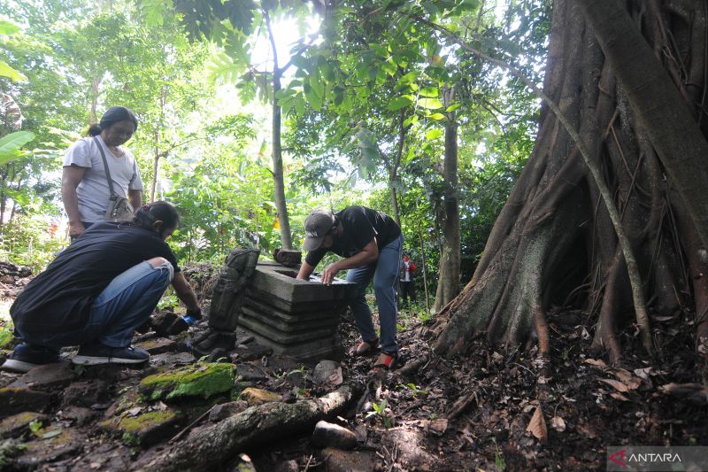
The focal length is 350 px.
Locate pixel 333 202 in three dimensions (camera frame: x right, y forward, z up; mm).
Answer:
(-1062, 17750, 1718)

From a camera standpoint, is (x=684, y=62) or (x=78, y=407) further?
(x=684, y=62)

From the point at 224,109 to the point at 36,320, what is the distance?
38.5 ft

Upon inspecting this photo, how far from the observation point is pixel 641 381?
2018mm

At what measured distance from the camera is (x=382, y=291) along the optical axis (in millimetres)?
3531

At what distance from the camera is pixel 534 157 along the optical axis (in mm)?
3627

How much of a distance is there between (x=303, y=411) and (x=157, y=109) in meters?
9.56

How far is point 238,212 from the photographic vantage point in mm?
7031

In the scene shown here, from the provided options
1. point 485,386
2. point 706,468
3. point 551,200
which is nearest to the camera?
point 706,468

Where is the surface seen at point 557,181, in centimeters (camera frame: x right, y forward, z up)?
(187, 319, 50)

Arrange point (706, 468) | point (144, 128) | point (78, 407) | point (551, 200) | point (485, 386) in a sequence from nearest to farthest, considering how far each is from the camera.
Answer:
point (706, 468) < point (78, 407) < point (485, 386) < point (551, 200) < point (144, 128)

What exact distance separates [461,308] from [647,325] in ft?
4.34

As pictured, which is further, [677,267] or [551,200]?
[551,200]

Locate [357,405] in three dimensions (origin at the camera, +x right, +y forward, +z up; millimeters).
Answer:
(28, 2467, -1200)

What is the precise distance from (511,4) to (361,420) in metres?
6.44

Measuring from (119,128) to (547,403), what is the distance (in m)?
3.85

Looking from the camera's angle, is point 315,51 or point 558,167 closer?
point 315,51

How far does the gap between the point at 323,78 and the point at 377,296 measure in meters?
2.10

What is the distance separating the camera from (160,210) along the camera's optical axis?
2.66 meters

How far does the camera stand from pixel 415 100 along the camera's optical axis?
3.98 m

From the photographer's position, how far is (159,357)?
9.53ft

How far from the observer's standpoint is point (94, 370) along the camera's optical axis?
2330mm

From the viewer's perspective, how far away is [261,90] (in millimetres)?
4105
